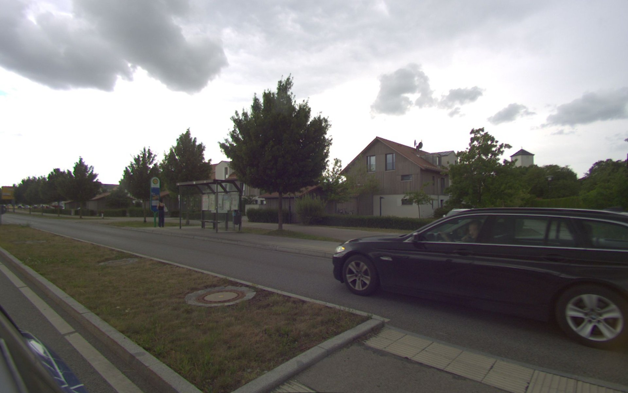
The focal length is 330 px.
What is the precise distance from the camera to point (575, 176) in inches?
1631

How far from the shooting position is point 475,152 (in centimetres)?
1739

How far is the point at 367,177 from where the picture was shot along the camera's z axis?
119ft

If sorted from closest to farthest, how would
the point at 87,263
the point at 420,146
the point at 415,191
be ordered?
the point at 87,263
the point at 415,191
the point at 420,146

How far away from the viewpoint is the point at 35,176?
6606cm

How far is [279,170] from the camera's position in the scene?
13.7m

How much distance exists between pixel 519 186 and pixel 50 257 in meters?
17.1

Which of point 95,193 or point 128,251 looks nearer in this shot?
point 128,251

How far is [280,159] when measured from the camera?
46.5ft

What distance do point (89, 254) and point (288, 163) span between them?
752 centimetres

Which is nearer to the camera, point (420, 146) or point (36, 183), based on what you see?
point (420, 146)

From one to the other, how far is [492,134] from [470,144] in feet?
3.77

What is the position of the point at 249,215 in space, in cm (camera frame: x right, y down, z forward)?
(-502, 160, 2734)

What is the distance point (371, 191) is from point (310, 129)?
2952 centimetres

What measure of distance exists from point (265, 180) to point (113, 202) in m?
54.3

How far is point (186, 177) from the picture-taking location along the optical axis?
22.2 m

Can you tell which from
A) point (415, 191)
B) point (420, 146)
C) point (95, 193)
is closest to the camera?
point (415, 191)

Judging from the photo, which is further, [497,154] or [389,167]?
[389,167]

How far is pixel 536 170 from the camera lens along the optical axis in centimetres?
4230

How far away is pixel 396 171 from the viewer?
4027cm

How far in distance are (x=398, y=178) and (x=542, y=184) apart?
1848 cm

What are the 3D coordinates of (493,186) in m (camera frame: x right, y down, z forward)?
(9.61, -0.44, 17.02)

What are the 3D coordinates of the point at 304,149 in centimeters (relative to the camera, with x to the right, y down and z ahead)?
(-23, -197, 1446)
